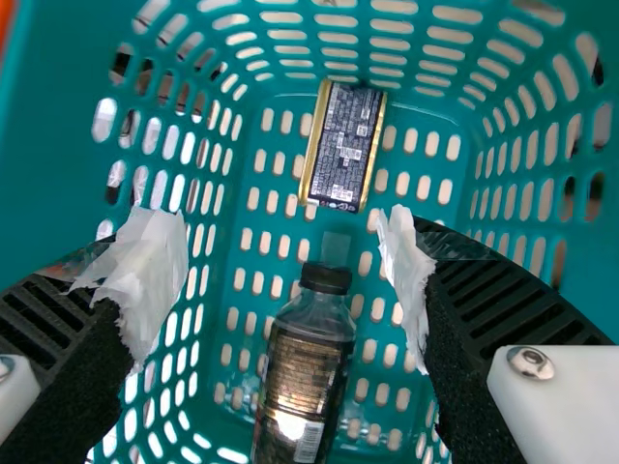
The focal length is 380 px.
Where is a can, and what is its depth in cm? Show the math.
Location: (343, 145)
Opposite edges: (331, 207), (355, 85)
Apparent size = √((355 - 331)² + (207 - 85)²) = 124 px
Physical size ≈ 9.3 cm
Depth = focal length × physical size / apparent size = 380 × 9.3 / 124 = 28.5 cm
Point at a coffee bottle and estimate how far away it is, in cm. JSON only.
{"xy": [305, 371], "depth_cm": 26.1}
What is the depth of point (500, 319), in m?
0.083
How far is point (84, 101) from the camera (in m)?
0.183
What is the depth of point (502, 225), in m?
0.239
